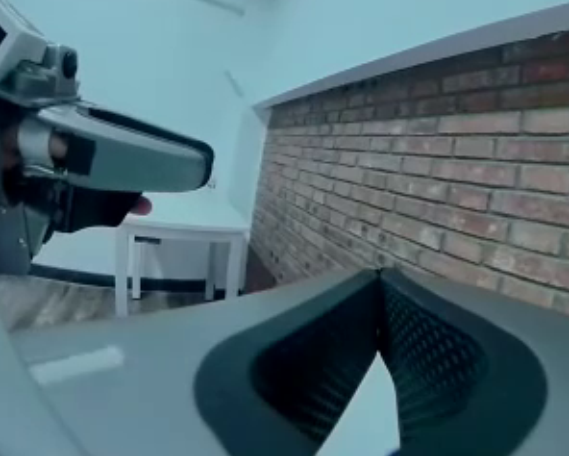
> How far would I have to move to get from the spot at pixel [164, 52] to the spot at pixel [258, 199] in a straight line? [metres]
~1.224 m
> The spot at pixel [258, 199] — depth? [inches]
~83.3 in
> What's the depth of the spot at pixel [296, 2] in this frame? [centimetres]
~136.4 cm
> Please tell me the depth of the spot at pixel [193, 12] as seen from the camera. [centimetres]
~179.5 cm
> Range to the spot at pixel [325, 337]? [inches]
~3.4 in
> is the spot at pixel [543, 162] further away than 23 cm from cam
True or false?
True
